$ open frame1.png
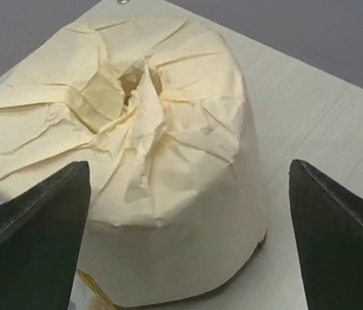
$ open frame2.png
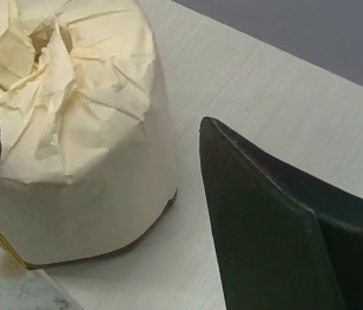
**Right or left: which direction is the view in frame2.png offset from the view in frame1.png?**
right

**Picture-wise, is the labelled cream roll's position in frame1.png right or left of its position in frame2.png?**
right

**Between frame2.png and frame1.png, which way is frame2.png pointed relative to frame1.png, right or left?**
right

